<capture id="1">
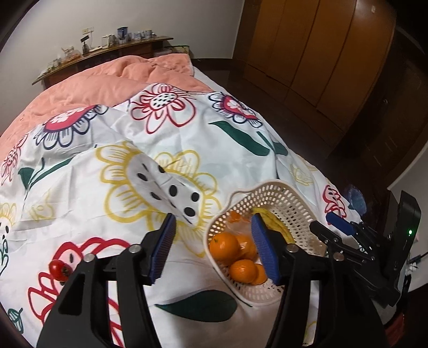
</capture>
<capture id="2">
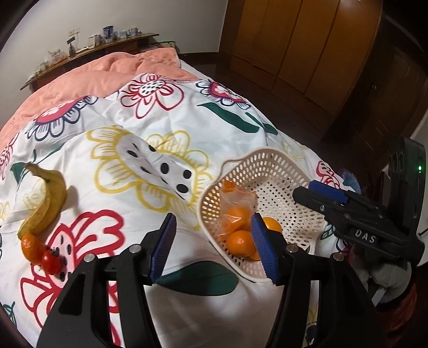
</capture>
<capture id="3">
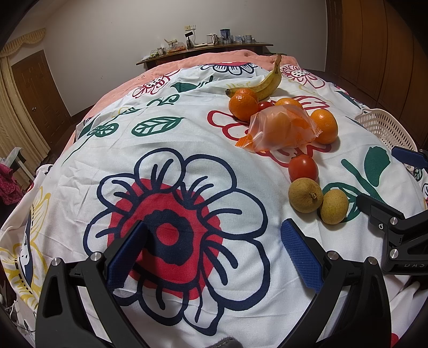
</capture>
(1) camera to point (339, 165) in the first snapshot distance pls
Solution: 139.8 cm
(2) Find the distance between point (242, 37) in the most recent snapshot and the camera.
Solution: 196.3 cm
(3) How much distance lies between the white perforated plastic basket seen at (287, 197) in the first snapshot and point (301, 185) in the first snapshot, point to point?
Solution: 12.9 cm
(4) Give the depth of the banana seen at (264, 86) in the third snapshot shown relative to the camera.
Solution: 26.6 cm
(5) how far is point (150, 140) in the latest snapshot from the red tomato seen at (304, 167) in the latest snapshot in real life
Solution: 14.8 cm
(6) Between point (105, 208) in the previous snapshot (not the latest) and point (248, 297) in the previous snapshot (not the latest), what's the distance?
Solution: 17.0 cm
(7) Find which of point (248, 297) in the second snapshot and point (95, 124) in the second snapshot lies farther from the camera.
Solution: point (95, 124) in the second snapshot
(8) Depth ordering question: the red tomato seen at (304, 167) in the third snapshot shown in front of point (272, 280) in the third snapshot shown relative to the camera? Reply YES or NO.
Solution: NO
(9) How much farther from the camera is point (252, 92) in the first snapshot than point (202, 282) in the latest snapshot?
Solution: 194.2 cm
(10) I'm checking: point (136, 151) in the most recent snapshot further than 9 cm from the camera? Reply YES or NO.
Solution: YES
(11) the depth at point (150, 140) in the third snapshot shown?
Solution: 15.6 cm
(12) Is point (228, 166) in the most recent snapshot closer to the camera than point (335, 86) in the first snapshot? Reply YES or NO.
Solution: YES
